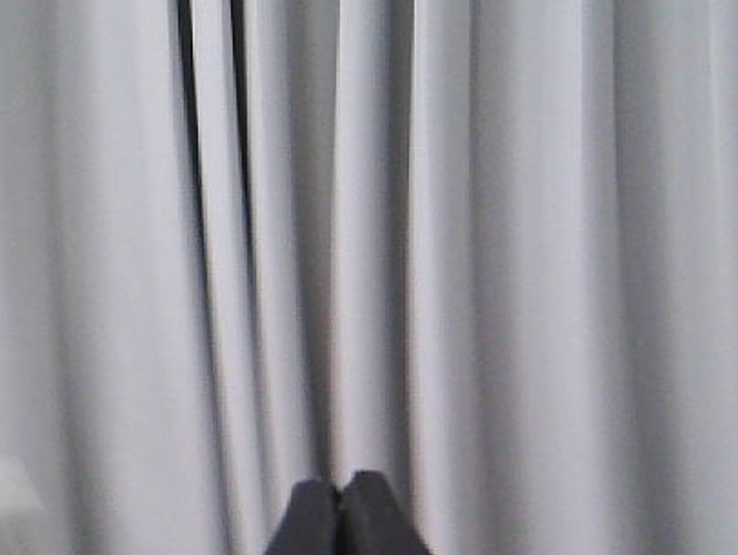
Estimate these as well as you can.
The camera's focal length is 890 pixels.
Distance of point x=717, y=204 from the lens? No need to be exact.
73 centimetres
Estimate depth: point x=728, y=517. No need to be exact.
68 centimetres
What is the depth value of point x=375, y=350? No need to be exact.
69 centimetres
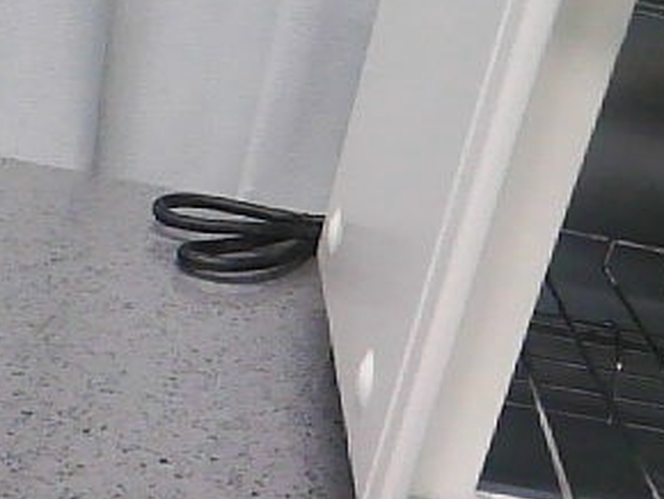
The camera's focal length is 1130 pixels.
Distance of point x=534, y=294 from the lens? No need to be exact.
27 centimetres
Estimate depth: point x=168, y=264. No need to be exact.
51 centimetres
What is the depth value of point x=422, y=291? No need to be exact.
28 centimetres
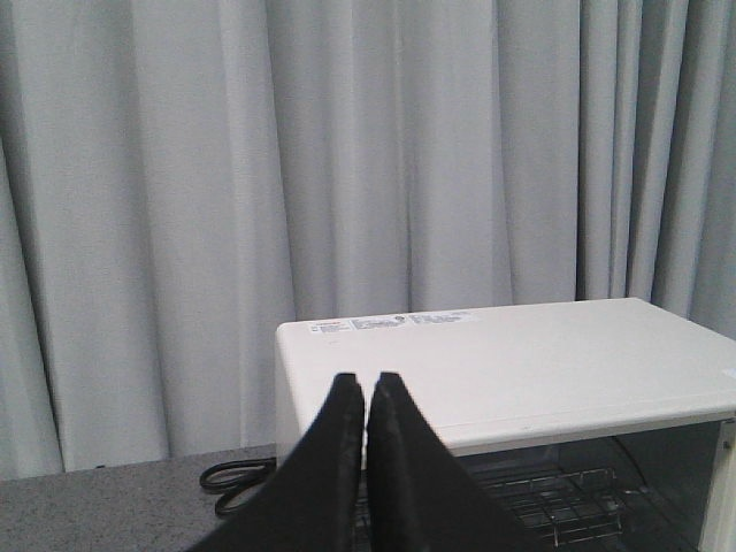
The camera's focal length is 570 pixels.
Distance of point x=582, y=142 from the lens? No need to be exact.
71 centimetres
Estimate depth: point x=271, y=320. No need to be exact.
63 centimetres
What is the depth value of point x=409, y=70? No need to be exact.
66 centimetres
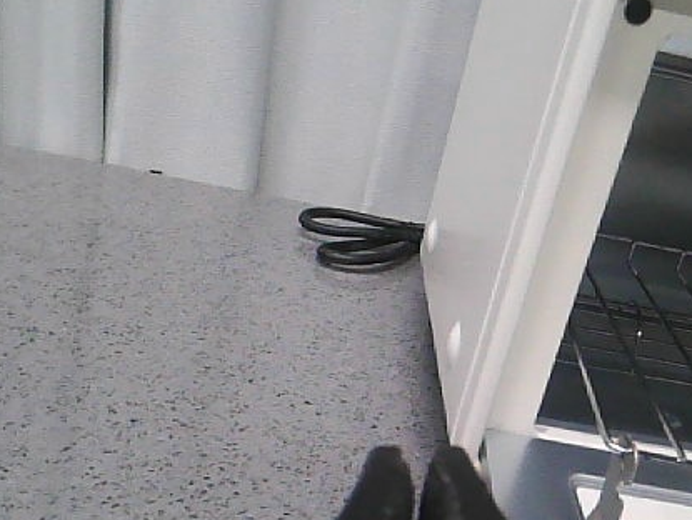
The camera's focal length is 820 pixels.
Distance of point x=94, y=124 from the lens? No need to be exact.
60 centimetres
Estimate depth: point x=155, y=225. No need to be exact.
52 centimetres
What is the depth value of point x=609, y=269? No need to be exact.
47 centimetres
